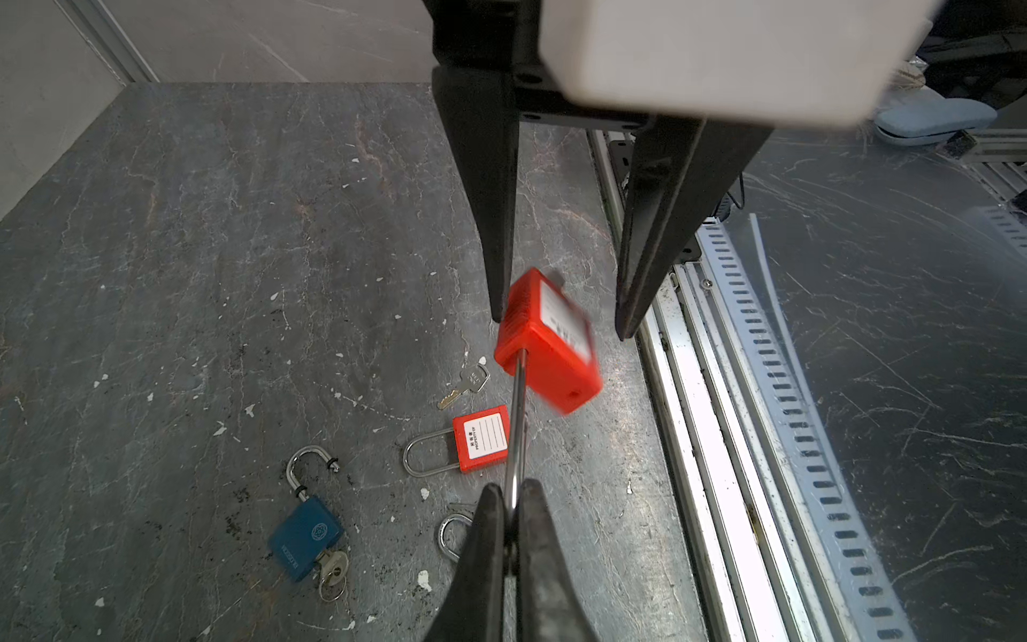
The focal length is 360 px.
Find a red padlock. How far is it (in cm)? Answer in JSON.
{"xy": [543, 326], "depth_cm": 12.6}
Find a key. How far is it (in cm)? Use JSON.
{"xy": [472, 375], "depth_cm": 33.0}
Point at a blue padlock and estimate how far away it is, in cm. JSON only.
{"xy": [305, 536], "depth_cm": 25.2}
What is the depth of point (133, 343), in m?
0.34
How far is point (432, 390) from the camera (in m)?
0.32
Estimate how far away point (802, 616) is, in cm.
24.7
